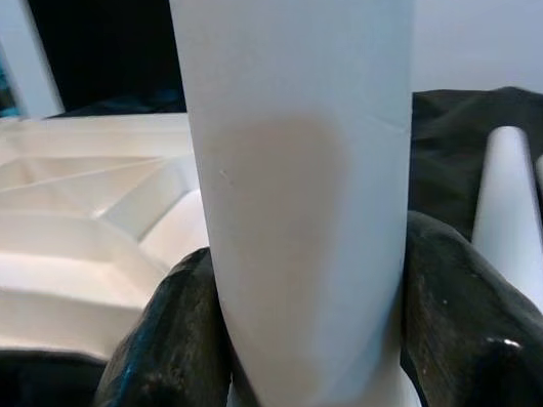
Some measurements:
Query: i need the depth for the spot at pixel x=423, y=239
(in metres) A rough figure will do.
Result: 0.07 m
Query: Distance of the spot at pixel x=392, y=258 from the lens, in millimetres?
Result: 69 mm
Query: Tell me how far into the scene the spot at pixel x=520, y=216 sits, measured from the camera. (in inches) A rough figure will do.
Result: 9 in
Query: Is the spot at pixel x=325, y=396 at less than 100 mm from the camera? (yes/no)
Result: yes
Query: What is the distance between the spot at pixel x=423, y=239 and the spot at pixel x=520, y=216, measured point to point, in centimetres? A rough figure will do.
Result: 20 cm
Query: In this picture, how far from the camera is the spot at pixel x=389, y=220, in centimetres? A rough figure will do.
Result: 7 cm
